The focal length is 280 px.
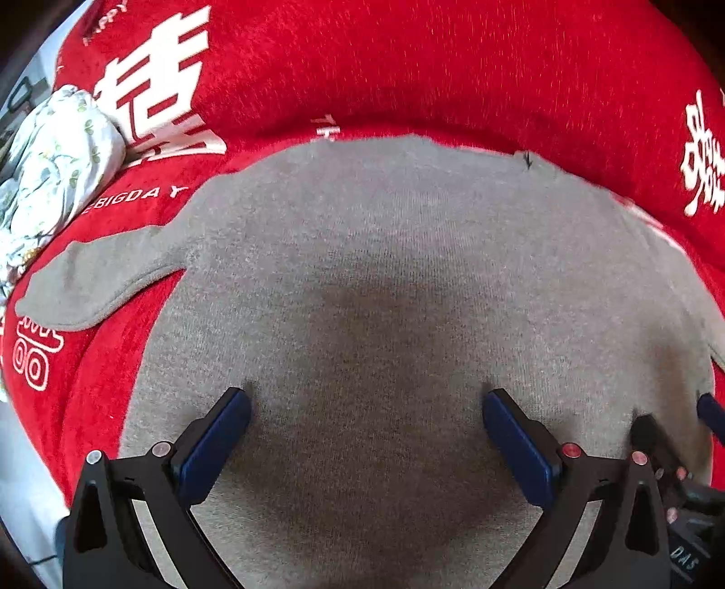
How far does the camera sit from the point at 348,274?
0.143m

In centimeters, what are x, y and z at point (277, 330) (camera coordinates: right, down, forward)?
(-4.0, 1.0, 12.4)

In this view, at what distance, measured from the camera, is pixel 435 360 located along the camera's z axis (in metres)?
0.116

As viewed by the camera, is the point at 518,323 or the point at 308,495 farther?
the point at 518,323

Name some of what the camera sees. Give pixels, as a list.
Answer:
- crumpled floral cloth (50,168)
- red cover (408,68)

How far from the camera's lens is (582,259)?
14.9cm

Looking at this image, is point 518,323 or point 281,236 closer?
point 518,323

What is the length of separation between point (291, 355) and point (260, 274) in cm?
5.0

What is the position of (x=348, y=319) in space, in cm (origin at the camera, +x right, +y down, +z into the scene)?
(-0.8, 0.4, 12.8)

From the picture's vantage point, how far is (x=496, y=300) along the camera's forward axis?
0.132 metres

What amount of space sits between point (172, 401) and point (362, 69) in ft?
1.016

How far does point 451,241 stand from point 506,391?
9.2cm

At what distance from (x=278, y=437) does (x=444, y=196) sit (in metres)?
0.184

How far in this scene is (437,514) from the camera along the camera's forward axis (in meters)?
0.082

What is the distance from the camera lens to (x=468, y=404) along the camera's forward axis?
0.341ft

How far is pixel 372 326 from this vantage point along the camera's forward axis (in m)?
0.126

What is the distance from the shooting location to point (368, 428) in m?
0.102

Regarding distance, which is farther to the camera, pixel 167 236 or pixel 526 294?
pixel 167 236
